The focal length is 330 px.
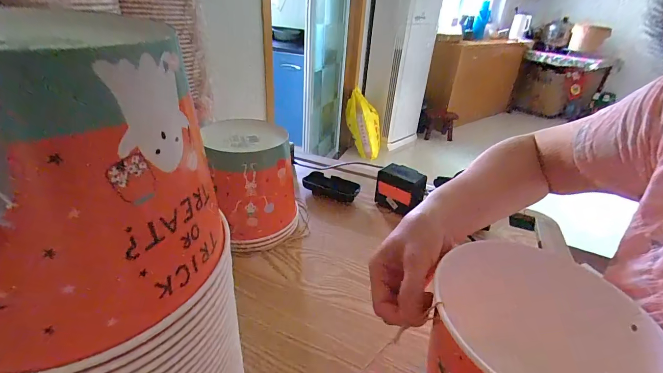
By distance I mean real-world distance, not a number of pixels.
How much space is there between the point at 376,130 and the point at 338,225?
224.6 centimetres

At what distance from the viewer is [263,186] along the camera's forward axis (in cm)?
45.0

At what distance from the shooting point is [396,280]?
0.955ft

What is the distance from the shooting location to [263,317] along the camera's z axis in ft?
1.28

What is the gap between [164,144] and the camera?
0.15 meters

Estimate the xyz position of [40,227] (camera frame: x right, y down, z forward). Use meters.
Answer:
(-0.110, 0.015, 0.123)

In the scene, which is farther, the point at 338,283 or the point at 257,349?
the point at 338,283

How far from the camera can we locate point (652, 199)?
25.9 centimetres

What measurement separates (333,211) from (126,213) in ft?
1.51

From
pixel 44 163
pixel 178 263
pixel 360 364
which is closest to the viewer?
pixel 44 163

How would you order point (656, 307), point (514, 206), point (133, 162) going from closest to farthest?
point (133, 162) < point (656, 307) < point (514, 206)

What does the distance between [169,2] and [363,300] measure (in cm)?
59.4

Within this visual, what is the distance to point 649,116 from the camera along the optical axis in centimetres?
26.1

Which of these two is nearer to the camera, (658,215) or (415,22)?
(658,215)

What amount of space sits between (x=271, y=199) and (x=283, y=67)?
204.0 centimetres

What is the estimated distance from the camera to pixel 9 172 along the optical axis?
112 millimetres

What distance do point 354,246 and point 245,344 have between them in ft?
0.72

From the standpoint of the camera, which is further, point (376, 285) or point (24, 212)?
point (376, 285)

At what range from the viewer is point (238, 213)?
0.45m

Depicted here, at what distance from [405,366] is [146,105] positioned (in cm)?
34.1

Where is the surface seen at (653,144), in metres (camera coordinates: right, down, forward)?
(0.257, -0.034, 0.261)

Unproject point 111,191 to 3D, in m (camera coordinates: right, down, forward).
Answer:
(-0.090, 0.002, 0.134)

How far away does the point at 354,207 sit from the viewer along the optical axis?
1.978 ft
